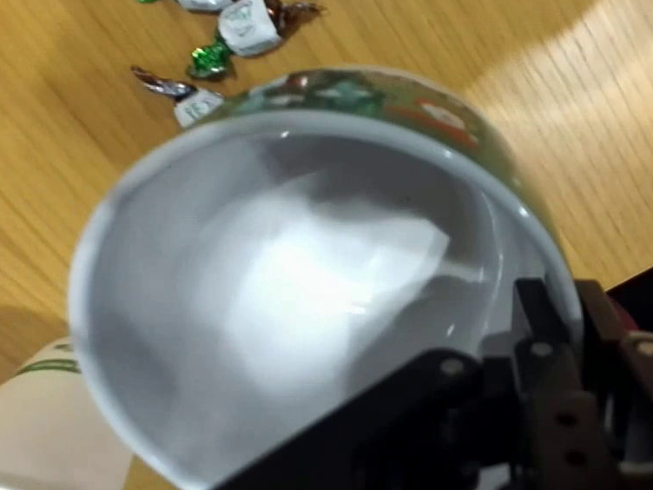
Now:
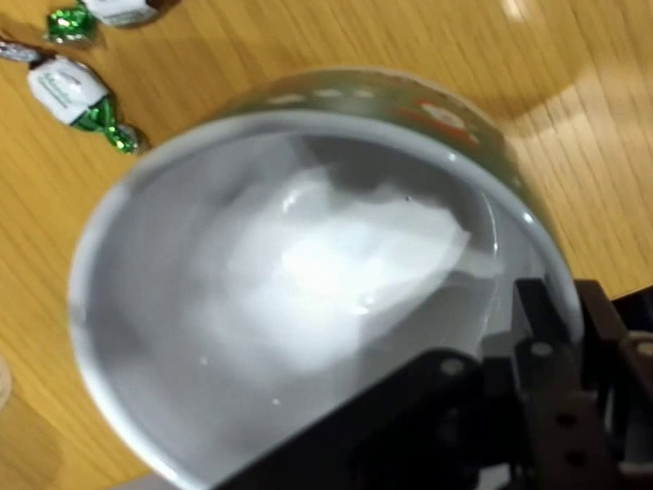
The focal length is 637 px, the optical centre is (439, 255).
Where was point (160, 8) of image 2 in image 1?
[284, 36]
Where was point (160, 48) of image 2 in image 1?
[281, 71]
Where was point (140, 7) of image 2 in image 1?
[271, 37]
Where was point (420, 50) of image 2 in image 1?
[506, 47]
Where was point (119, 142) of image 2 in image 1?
hidden
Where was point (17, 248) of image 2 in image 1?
hidden
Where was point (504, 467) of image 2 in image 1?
on the gripper
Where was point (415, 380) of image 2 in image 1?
on the gripper
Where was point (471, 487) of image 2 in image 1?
on the gripper
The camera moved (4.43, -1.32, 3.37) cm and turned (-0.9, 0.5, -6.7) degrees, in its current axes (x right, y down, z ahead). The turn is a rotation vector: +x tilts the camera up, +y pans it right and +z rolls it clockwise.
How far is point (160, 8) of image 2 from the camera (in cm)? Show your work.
Same point in image 1: (284, 36)
Lens distortion: small
Corrected for the turn = (284, 36) rotated by (0.9, -0.5, 6.7) degrees = (305, 7)
Disparity in x = 305 - 160 = 145 px
Pixels from centre = 305 - 439 = -134 px
Depth = (focal length × move right - pixels from centre × move ahead) / disparity = (637 × 4.43 - (-134) × 3.37) / 145 = (2821.91 - (-451.58)) / 145 = 3273.49 / 145 = 22.6 cm
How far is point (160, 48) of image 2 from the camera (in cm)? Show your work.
Same point in image 1: (281, 71)
Lens distortion: small
Corrected for the turn = (281, 71) rotated by (0.9, -0.5, 6.7) degrees = (298, 42)
Disparity in x = 298 - 160 = 138 px
Pixels from centre = 298 - 439 = -141 px
Depth = (focal length × move right - pixels from centre × move ahead) / disparity = (637 × 4.43 - (-141) × 3.37) / 138 = (2821.91 - (-475.17)) / 138 = 3297.08 / 138 = 23.9 cm
